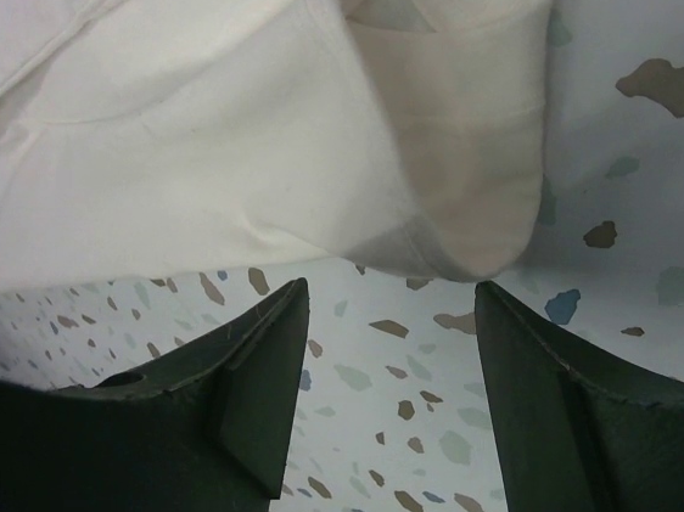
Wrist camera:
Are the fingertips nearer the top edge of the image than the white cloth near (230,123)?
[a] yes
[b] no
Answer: b
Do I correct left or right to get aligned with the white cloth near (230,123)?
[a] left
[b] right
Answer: a
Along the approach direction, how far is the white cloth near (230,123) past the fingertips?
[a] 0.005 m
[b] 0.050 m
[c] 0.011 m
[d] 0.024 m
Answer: b
